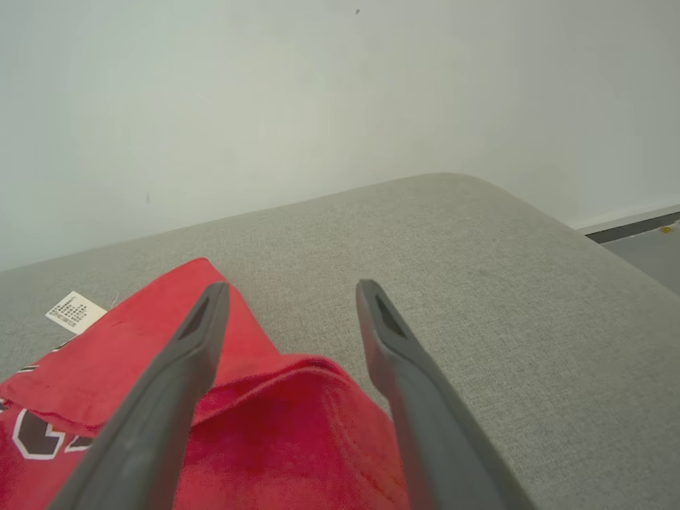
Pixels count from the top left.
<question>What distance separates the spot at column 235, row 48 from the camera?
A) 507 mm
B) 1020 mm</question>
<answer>A</answer>
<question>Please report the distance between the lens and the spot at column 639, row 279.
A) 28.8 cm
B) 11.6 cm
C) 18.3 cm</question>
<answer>A</answer>
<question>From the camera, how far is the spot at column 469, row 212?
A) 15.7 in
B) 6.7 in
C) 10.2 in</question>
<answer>A</answer>
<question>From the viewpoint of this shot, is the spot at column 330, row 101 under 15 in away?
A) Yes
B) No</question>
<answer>B</answer>
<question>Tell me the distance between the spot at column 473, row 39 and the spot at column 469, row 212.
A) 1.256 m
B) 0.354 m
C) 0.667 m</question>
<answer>B</answer>
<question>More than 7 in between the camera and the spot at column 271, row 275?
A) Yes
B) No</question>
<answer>A</answer>
